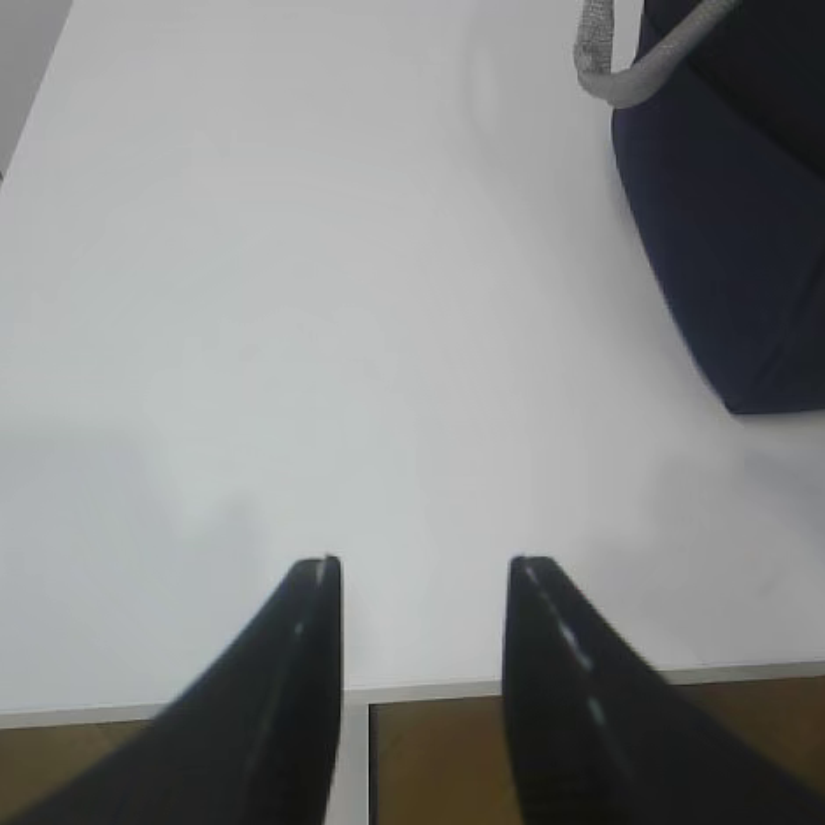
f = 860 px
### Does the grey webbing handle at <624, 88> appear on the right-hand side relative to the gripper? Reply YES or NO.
YES

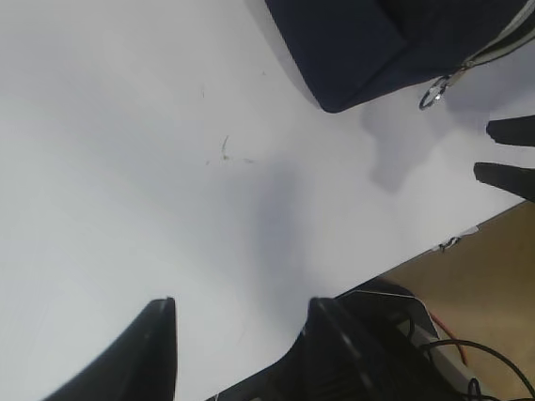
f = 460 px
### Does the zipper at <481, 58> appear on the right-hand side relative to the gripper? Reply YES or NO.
YES

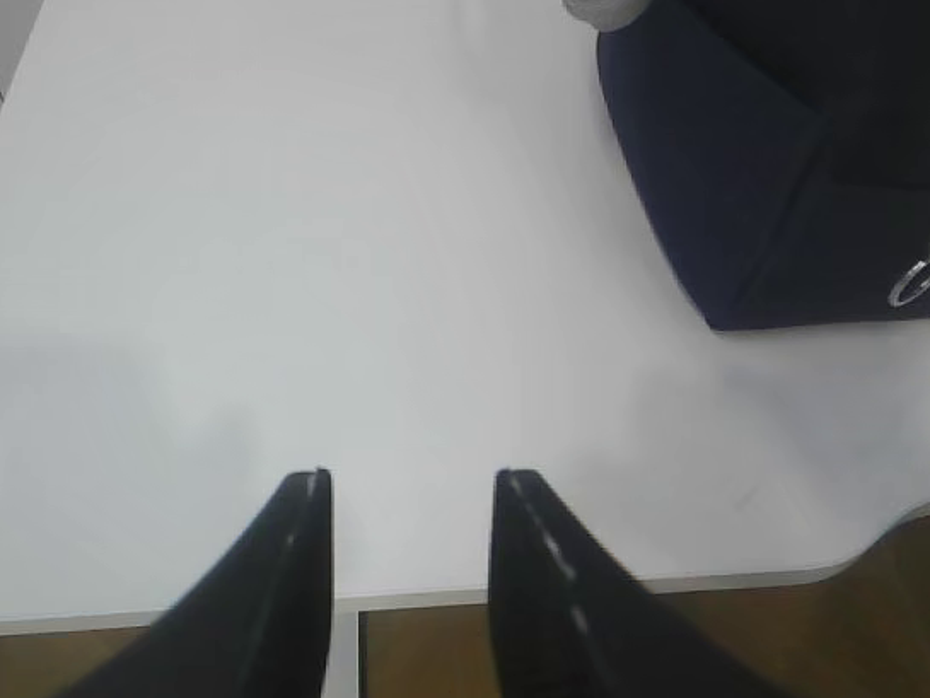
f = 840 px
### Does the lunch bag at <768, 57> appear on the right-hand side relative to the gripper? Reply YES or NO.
YES

